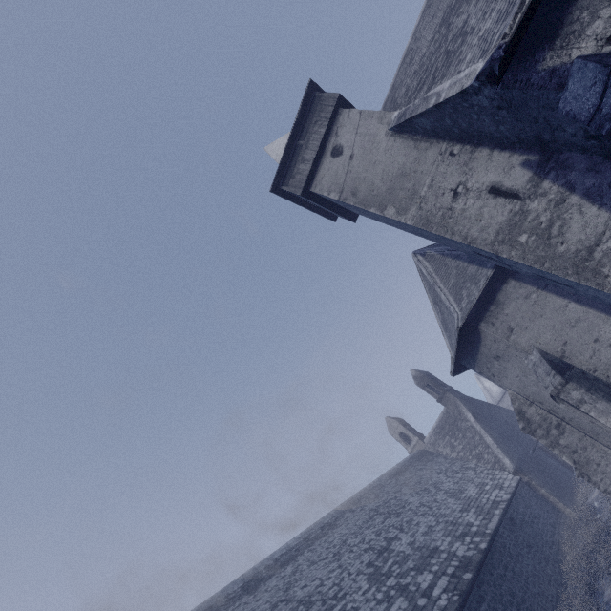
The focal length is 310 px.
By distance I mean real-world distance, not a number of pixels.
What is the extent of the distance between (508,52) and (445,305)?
9291 millimetres

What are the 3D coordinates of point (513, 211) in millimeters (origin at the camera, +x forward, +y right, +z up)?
(7238, 4920, 2228)

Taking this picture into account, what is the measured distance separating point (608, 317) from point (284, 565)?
1630cm

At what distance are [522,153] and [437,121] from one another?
2.12 meters

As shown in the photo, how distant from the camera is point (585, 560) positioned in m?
11.2

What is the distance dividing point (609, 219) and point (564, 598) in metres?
13.4

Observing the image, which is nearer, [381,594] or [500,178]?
[500,178]

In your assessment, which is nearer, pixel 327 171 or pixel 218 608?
pixel 327 171

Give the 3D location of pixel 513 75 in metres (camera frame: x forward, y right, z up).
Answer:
(5.30, 3.60, 3.98)

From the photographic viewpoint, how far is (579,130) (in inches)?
223

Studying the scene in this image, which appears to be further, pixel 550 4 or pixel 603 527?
pixel 603 527

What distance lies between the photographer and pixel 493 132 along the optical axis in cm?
706

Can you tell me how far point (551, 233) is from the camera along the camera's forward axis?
6.71m

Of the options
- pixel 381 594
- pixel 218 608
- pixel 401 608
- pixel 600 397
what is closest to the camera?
pixel 600 397

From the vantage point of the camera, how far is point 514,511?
14883mm

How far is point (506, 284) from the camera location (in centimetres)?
1077

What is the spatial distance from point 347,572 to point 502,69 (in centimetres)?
1668

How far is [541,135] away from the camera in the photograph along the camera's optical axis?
6.34 meters

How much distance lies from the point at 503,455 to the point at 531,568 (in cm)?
786

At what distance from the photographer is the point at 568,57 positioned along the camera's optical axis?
15.7 ft

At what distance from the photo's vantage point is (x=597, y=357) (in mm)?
9109

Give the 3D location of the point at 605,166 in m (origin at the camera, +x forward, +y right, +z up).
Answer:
(6.18, 6.07, 2.81)

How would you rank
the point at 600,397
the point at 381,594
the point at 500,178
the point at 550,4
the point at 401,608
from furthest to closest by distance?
the point at 381,594
the point at 401,608
the point at 600,397
the point at 500,178
the point at 550,4
